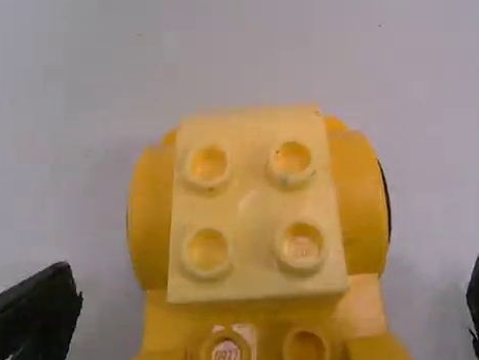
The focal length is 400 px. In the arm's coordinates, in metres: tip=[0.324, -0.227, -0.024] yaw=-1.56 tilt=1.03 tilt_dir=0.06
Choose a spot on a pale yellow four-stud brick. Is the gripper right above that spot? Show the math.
Pale yellow four-stud brick: pixel (253, 205)
Spot straight below the gripper: (272, 281)
Error right in the picture ≈ -0.002 m
Error up in the picture ≈ 0.009 m
Picture right, in the arm's axes = (cos(yaw), sin(yaw)) = (cos(-1.56), sin(-1.56)) = (0.011, -1.000)
Picture up, in the arm's axes = (-sin(yaw), cos(yaw)) = (1.000, 0.011)
Move = error right × picture right + error up × picture up = -0.002 × (0.011, -1.000) + 0.009 × (1.000, 0.011) = (0.009, 0.002) m
Target = tip + move = (0.324, -0.227) + (0.009, 0.002) = (0.333, -0.225) m
Length of the move = √(0.009² + 0.002²) = 0.009 m
Lined up (within 0.02 m)? 0.009 < 0.02, so yes
